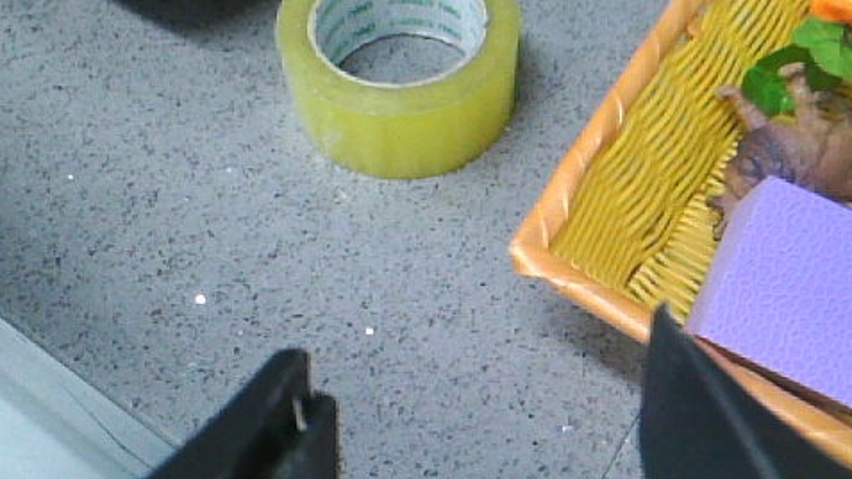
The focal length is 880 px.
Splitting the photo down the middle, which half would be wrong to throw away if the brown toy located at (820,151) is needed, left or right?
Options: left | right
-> right
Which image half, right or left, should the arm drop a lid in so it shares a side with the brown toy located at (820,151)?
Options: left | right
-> right
